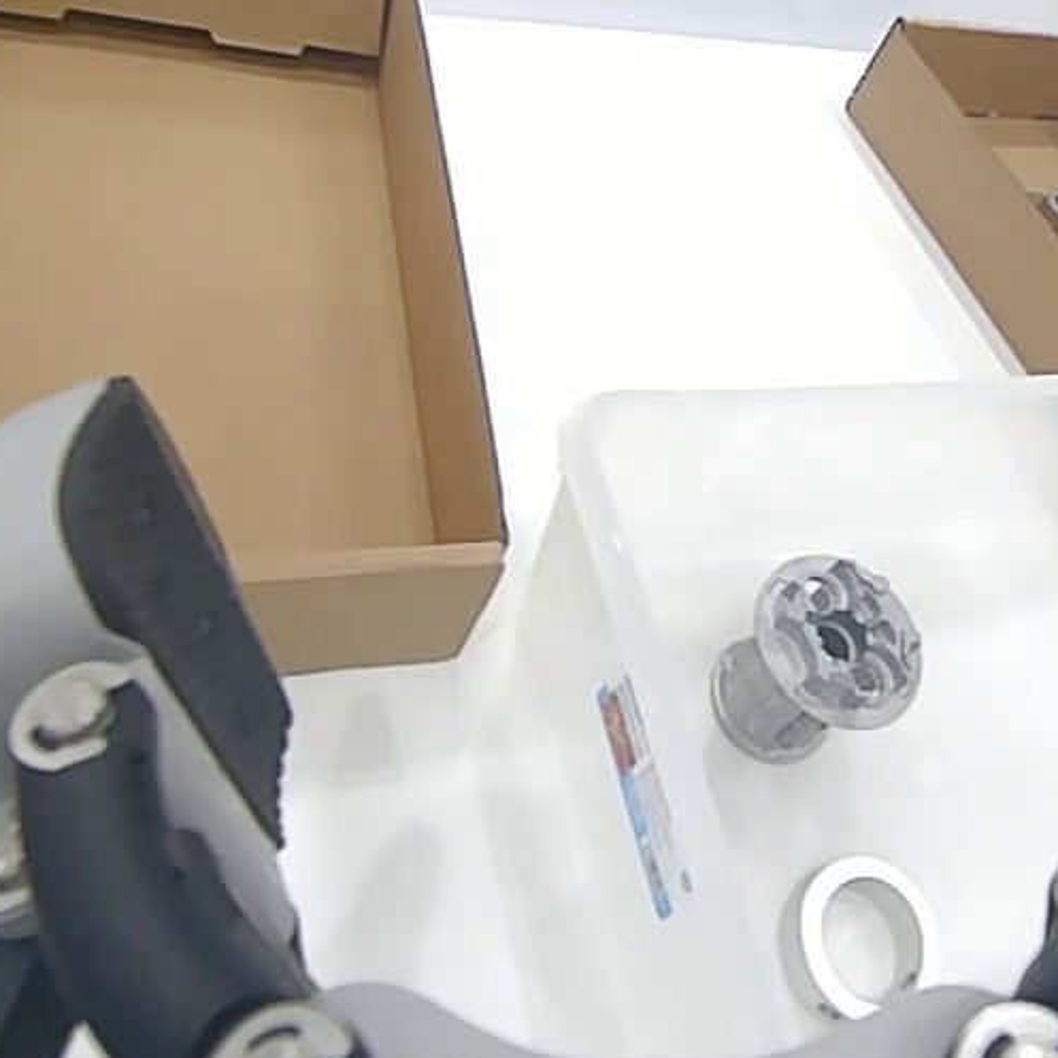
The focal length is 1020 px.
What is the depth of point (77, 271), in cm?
37.7
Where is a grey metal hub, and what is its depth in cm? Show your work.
Position in the image: (829, 652)
Endpoints: (712, 691), (907, 616)
Size in the image = √((907 - 712)² + (691 - 616)²) = 209 px
True size ≈ 7.0 cm
Depth = focal length · true size / size in the image = 1020 · 7.0 / 209 = 34.2 cm
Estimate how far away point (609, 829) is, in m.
0.30
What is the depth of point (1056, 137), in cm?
68.3
